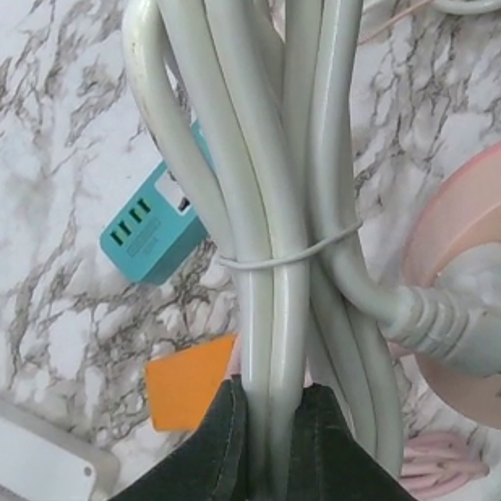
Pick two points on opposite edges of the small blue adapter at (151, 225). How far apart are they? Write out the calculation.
True span ≈ 5.6 cm
Edge pixels: (127, 204), (186, 257)
Span in pixels = √((186 - 127)² + (257 - 204)²) = 79 px
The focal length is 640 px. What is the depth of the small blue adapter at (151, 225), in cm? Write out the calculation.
Depth = focal length · true span / span in pixels = 640 · 5.6 / 79 = 45.4 cm
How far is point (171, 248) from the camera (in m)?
0.448
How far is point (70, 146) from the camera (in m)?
0.509
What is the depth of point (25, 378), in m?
0.519
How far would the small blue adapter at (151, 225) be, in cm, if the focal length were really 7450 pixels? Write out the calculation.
Depth = focal length · true span / span in pixels = 7450 · 5.6 / 79 = 528.1 cm
